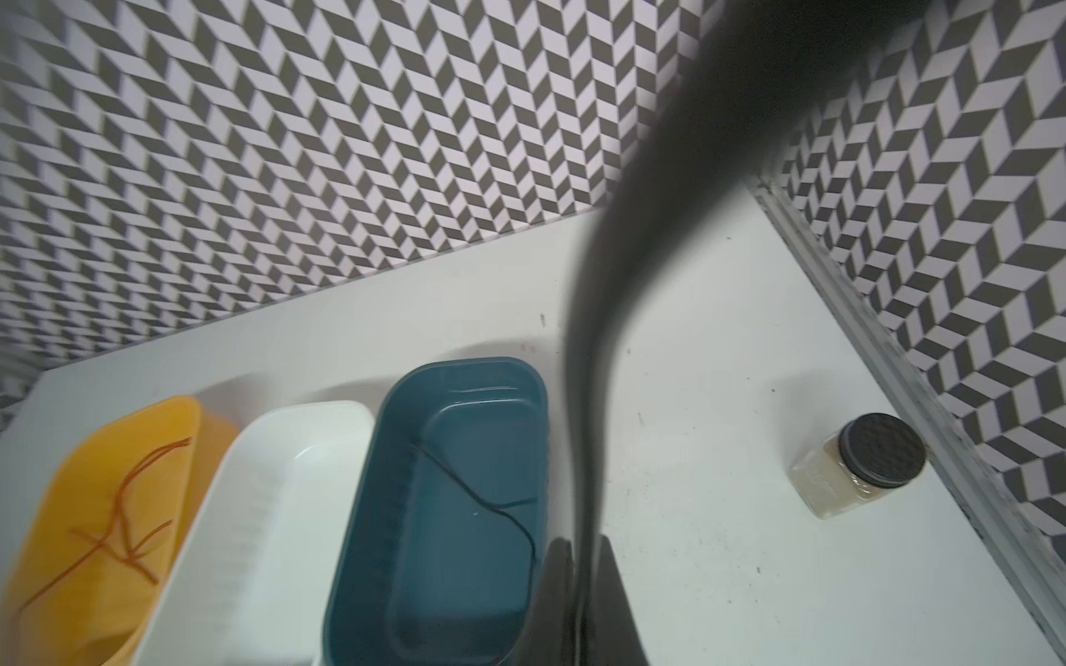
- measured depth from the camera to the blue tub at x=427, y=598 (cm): 33.0
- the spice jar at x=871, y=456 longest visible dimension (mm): 88
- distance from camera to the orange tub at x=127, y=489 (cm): 44.2
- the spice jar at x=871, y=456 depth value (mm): 232
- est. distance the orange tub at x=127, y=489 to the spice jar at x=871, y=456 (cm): 74.9
